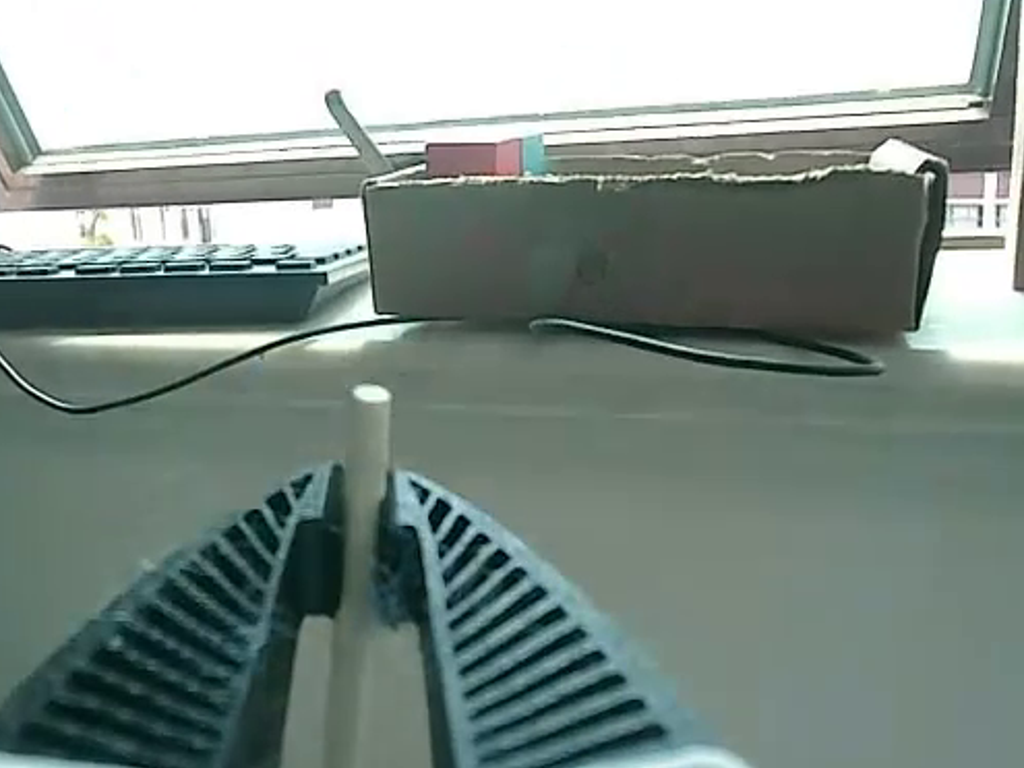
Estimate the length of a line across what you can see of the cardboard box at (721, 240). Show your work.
Physical size ≈ 17.6 cm
Edge pixels: (367, 240), (940, 240)
Apparent size = 940 - 367 = 573 px
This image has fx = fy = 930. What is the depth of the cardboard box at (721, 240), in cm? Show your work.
Distance from the camera = focal length · physical size / apparent size = 930 · 17.6 / 573 = 28.6 cm
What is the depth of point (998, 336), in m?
0.278
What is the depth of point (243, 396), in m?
0.347
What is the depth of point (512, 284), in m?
0.313
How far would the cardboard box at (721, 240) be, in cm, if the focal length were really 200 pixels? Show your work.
Distance from the camera = focal length · physical size / apparent size = 200 · 17.6 / 573 = 6.1 cm
